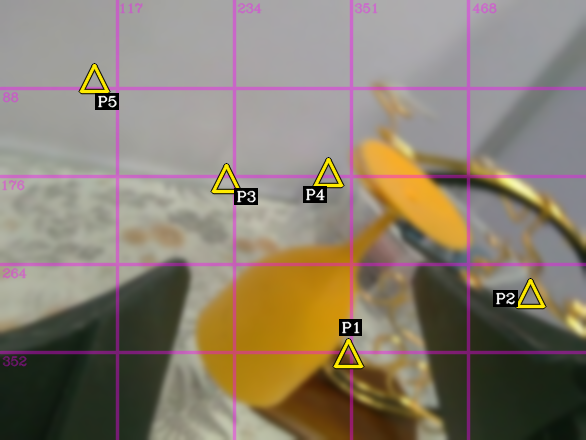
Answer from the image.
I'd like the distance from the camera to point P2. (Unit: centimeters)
77.8
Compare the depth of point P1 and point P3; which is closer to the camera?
point P1
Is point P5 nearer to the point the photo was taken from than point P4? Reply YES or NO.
YES.
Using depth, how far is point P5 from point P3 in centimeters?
24.2
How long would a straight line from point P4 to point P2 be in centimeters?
45.8
